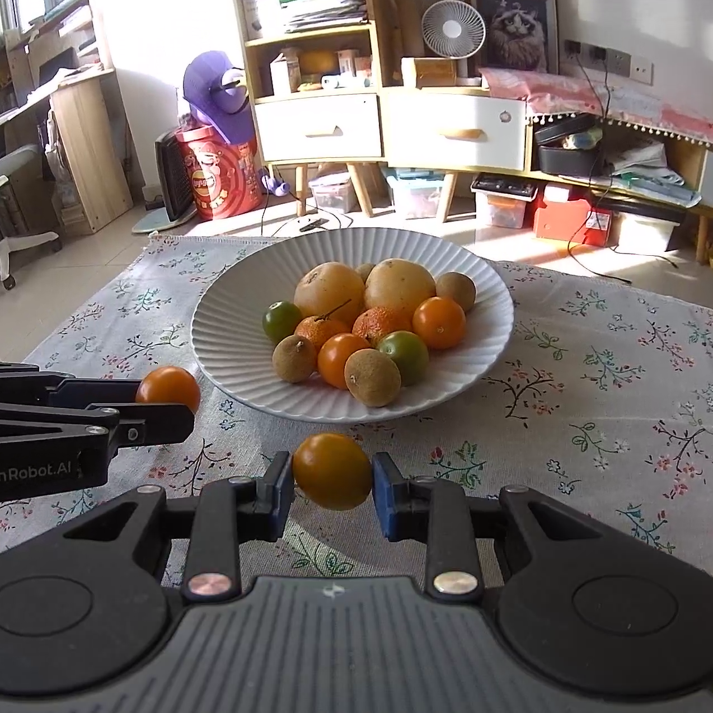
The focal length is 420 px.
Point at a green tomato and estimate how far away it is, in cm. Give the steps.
Location: (280, 320)
Edge pixels: (265, 333), (297, 306)
Span in the image = √((297 − 265)² + (333 − 306)²) = 42 px
Real span ≈ 2.6 cm
Depth = focal length × real span / span in the image = 420 × 2.6 / 42 = 26.0 cm
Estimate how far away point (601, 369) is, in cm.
23.5
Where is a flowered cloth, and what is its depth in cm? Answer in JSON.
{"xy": [632, 406], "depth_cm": 20.8}
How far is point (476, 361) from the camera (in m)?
0.207
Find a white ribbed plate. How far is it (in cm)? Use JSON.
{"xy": [234, 350], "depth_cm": 24.7}
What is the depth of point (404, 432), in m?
0.215
